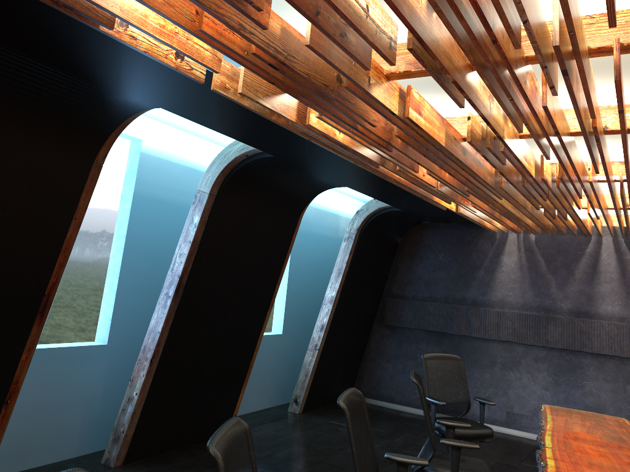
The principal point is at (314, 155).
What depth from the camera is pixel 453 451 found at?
13.6 feet

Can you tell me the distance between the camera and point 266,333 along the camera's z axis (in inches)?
326

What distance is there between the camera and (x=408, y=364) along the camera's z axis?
887cm

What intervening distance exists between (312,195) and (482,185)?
7.01 ft

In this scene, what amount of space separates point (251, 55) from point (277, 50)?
0.15 meters

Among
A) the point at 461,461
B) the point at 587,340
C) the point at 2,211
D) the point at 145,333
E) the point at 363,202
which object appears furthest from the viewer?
the point at 363,202

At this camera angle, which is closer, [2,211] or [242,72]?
[242,72]

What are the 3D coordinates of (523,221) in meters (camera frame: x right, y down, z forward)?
(2.73, 0.87, 7.08)

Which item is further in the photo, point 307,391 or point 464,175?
point 307,391

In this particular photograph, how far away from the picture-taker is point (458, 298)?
872cm

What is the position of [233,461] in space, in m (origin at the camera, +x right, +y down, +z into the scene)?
(-0.35, 1.33, 2.35)

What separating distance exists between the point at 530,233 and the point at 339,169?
419 cm

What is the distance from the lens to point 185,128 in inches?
258

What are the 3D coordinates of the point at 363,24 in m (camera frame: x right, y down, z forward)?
(0.20, -0.53, 2.21)

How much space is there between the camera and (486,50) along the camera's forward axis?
2.29m

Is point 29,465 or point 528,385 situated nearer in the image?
point 29,465

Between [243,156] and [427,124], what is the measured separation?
7.65 feet

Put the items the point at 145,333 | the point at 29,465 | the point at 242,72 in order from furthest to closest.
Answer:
1. the point at 145,333
2. the point at 29,465
3. the point at 242,72

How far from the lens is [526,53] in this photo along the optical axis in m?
2.68

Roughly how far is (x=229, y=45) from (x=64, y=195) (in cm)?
234

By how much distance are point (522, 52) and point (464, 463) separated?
352 cm

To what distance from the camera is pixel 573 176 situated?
4.54 m

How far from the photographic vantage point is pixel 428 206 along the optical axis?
735cm
